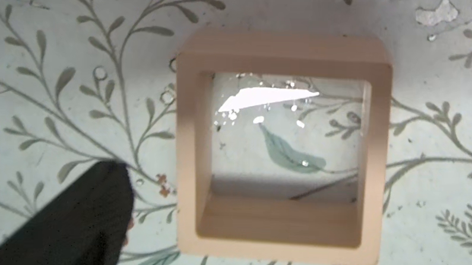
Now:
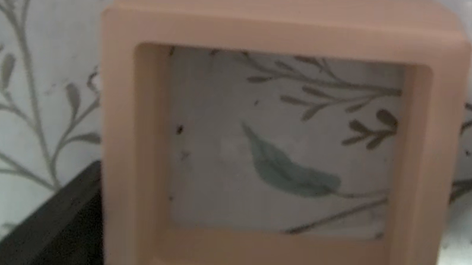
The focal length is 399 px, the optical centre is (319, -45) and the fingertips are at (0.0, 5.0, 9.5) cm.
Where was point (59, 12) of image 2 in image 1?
[142, 52]
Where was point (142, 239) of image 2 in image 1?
[198, 204]
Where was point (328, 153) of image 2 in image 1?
[316, 143]
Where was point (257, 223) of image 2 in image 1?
[271, 192]
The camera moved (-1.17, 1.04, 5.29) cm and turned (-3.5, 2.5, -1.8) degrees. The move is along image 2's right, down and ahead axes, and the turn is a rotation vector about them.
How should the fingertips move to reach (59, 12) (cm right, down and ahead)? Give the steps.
In image 1: (142, 52)
Lens distortion: small
Corrected for the turn = (142, 52) rotated by (3.5, -2.5, 1.8) degrees = (121, 22)
Shift in x = 121 - 59 = 62 px
Pixels from centre = 121 - 319 = -198 px
Depth = (focal length * move right - pixels from centre * move ahead) / shift = (399 * (-1.17) - (-198) * 5.29) / 62 = (-466.83 - (-1047.42)) / 62 = 580.59 / 62 = 9.4 cm
Right of the camera = (x - centre x) * depth / focal length = (59 - 319) * 9.4 / 399 = -6.1 cm
Down from the camera = (y - centre y) * depth / focal length = (12 - (-45)) * 9.4 / 399 = 1.3 cm
From the fingertips = (right, down, depth) - fingertips = (-6.1, 1.3, 9.4) - (0.0, 5.0, 9.5) = (-6.1, -3.7, -0.1) cm
Between the fingers? no
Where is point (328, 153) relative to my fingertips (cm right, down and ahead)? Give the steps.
In image 1: (316, 143)
Lens distortion: small, but non-square pixels can throw off triangulation
Depth: about 9.7 cm
Right of the camera: about 0.2 cm
Down from the camera: about 4.5 cm
From the fingertips = (right, down, depth) - fingertips = (0.2, 4.5, 9.7) - (0.0, 5.0, 9.5) = (0.2, -0.5, 0.2) cm
Between the fingers? yes
